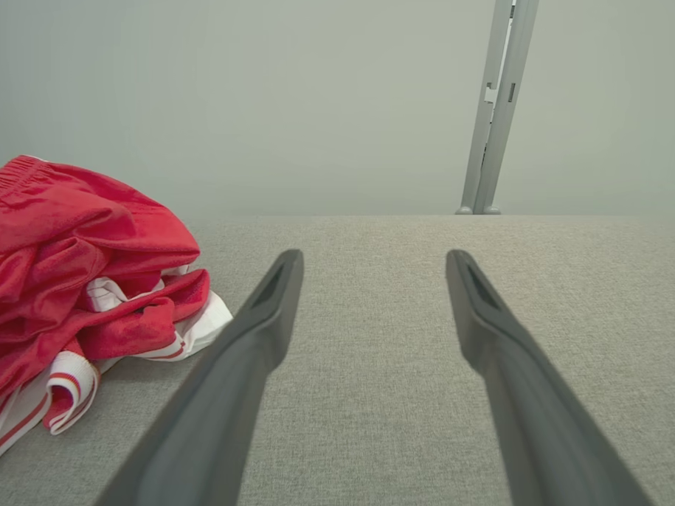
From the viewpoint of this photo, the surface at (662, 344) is 10.8 inches away.
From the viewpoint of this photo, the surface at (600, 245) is 16.0 inches away.
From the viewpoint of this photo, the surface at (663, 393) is 9.4 inches away.
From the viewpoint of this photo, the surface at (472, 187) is 30.2 inches away.
